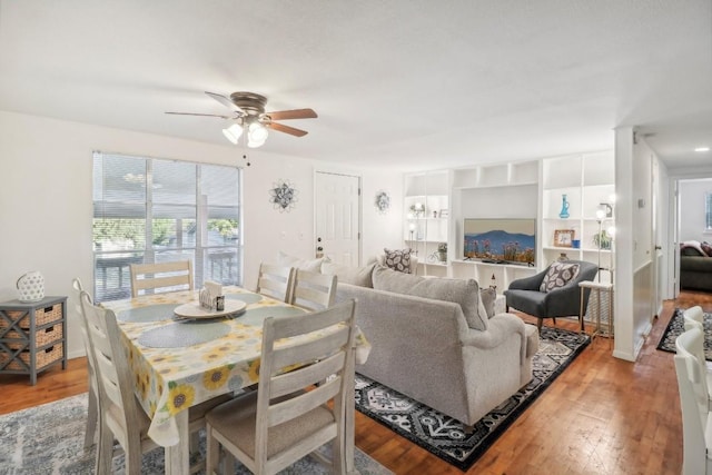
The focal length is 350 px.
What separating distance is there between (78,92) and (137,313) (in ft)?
5.97

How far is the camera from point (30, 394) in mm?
2738

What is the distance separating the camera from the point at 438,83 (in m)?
2.46

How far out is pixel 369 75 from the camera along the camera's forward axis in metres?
2.33

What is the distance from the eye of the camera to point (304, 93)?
2.67 metres

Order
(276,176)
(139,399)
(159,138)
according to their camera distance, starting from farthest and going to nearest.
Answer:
(276,176) > (159,138) > (139,399)

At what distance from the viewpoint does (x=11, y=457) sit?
2.00m

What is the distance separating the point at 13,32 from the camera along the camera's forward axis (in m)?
1.82

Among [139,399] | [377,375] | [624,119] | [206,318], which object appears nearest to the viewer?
[139,399]

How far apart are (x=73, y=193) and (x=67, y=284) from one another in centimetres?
89

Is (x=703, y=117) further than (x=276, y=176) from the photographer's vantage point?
No

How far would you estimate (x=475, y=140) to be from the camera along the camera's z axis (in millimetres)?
4141

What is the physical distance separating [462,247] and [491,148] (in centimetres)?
212

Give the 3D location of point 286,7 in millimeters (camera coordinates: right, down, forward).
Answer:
(-312, -1035, 1595)

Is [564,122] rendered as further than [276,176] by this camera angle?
No

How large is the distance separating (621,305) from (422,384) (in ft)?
7.96

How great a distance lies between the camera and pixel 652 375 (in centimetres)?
307

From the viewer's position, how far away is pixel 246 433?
146cm

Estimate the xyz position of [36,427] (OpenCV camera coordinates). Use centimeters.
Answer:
(-205, 122, 227)

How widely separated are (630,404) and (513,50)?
2.58m

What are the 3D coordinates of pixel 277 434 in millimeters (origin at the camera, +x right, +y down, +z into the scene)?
(-321, 805, 1450)

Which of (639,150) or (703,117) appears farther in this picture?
(639,150)

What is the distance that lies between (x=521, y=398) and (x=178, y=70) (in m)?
3.28
